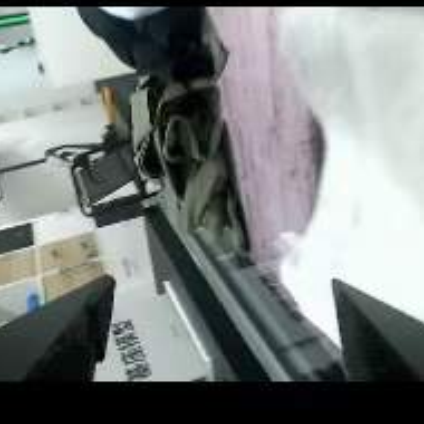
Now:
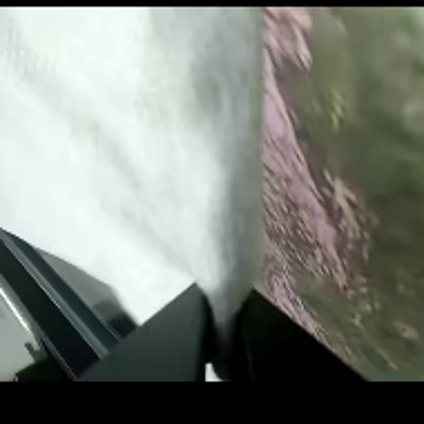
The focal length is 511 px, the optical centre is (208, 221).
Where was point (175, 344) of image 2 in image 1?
on the gripper
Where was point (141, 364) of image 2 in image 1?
on the gripper
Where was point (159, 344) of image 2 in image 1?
on the gripper
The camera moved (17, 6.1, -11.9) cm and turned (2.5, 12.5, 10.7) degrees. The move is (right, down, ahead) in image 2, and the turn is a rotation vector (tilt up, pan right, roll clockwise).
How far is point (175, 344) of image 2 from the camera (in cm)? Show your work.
In image 1: it moves with the camera, so can't triangulate
Depth ≈ 11.3 cm
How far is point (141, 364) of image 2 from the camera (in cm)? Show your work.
In image 1: it moves with the camera, so can't triangulate
Depth ≈ 10.2 cm
